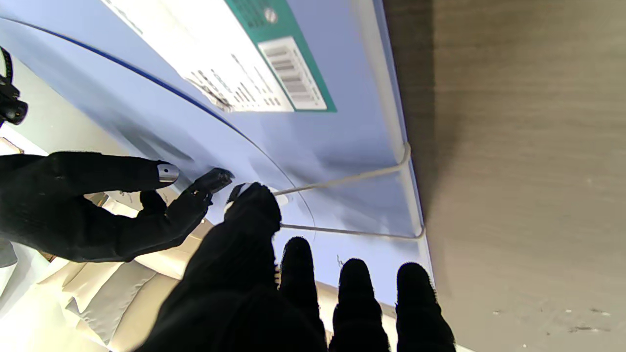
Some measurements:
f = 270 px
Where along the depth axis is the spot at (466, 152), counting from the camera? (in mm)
around 117 mm

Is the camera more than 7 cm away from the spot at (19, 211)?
yep

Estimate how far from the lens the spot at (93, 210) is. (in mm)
around 172 mm

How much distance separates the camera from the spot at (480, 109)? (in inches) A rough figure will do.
around 4 in

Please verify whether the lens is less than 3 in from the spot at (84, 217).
nope

